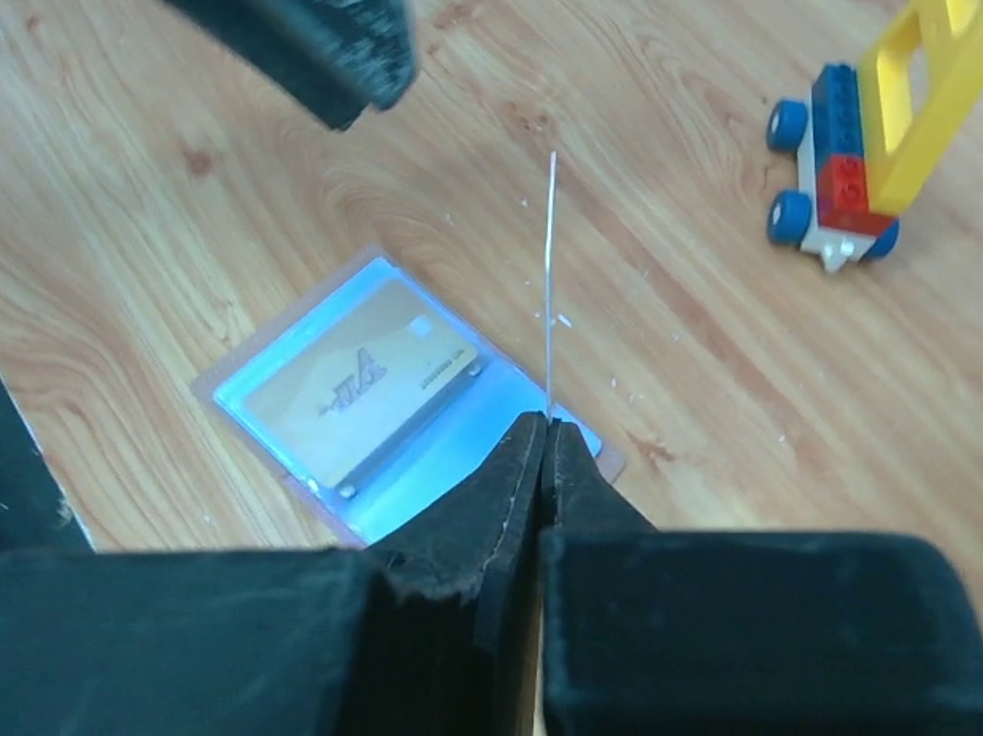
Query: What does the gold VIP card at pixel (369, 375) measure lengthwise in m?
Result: 0.086 m
